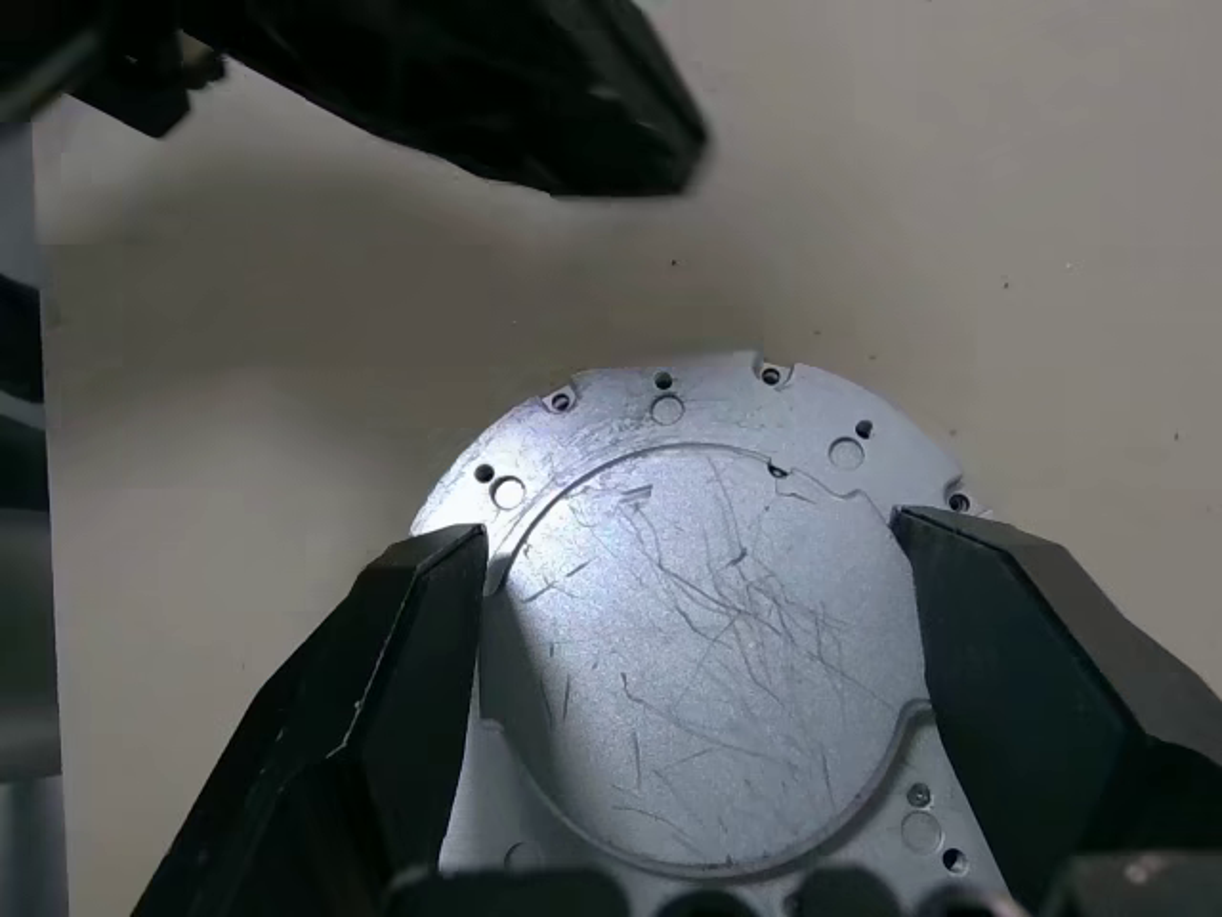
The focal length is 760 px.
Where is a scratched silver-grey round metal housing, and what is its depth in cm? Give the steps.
Position in the image: (701, 663)
Edge pixels: (631, 861), (708, 357)
Size in pixels = sqrt((708 - 631)^2 + (861 - 357)^2) = 510 px
Physical size ≈ 6.7 cm
Distance from the camera = focal length * physical size / size in pixels = 760 * 6.7 / 510 = 10.0 cm
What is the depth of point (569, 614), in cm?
9.9
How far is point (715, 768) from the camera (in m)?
0.091
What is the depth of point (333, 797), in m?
0.060
